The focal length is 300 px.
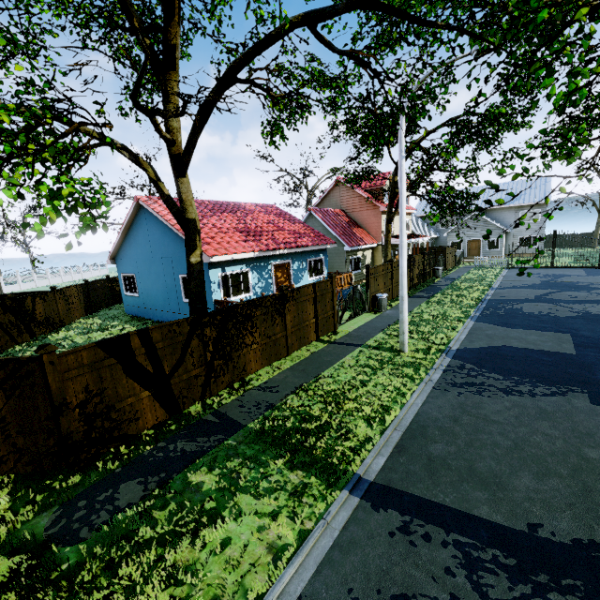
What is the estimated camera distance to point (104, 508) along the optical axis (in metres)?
5.18

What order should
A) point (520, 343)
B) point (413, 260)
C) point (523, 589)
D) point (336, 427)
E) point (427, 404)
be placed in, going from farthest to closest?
point (413, 260) → point (520, 343) → point (427, 404) → point (336, 427) → point (523, 589)

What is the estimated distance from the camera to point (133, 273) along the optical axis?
723 inches

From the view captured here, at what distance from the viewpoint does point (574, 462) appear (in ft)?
17.9

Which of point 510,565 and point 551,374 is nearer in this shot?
point 510,565

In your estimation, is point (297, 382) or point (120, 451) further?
point (297, 382)

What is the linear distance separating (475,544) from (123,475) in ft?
20.2

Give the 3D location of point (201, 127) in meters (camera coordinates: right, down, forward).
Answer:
(-2.42, -4.21, 7.35)

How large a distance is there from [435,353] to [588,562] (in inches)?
281

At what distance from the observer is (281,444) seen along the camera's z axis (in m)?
6.44

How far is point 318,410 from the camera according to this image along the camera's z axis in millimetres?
7418

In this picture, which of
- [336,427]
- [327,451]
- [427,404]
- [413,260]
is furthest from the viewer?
[413,260]

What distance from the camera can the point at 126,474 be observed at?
19.4 ft

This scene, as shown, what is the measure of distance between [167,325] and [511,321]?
47.3 feet

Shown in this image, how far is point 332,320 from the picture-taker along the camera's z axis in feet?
44.3

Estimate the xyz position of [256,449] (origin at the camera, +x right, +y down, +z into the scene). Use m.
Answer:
(-0.92, 3.16, 6.34)

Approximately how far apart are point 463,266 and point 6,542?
37.5 m

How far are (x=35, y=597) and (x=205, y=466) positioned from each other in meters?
2.67

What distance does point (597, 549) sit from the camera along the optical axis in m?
4.00

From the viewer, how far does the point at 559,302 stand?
16.2 meters

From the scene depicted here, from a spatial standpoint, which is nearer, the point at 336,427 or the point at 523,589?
the point at 523,589

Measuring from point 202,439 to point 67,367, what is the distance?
309 cm

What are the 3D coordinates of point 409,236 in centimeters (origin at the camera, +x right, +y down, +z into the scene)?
(1056, -612, 2900)
